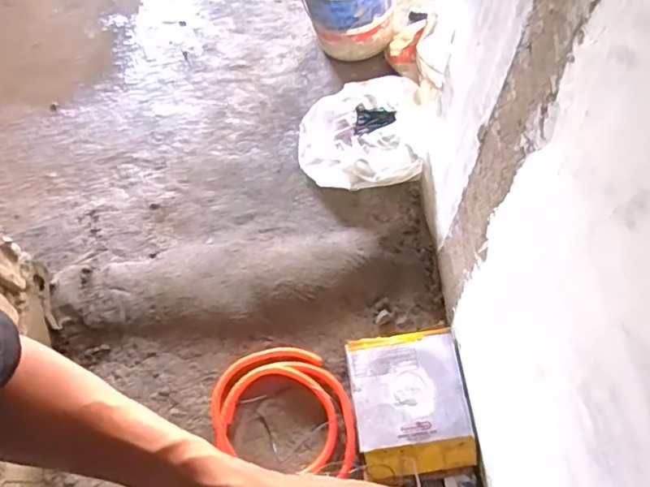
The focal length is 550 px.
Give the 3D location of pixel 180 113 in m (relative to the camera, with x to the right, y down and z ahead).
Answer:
(-0.441, -0.398, 1.692)

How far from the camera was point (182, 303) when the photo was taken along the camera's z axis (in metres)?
1.393

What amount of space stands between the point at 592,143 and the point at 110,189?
1.349 m

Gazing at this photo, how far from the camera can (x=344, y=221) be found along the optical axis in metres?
1.482

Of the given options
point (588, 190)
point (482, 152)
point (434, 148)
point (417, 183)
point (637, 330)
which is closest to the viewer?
point (637, 330)

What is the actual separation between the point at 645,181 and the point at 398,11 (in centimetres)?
142.7

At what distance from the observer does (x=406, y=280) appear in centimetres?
138.1

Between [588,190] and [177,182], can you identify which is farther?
[177,182]

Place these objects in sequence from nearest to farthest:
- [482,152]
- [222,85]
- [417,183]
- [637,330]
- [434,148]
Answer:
[637,330], [482,152], [434,148], [417,183], [222,85]

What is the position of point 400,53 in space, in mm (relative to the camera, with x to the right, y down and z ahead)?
(211, -528, 1542)

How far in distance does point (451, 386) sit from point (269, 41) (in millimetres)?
1159

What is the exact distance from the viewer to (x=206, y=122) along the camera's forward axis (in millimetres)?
1660

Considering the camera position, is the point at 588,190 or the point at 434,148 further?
the point at 434,148

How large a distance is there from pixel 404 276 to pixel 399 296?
5.3 cm

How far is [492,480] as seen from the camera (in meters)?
1.222

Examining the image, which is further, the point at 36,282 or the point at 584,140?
the point at 36,282

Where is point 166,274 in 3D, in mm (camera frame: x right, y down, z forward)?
(-402, 80, 1410)

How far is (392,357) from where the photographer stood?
1.257 m

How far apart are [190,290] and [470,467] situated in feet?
2.564

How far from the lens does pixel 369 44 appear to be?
160.3 centimetres

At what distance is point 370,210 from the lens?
4.890ft

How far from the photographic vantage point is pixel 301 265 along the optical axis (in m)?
1.385

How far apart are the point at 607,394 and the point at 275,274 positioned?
2.818ft
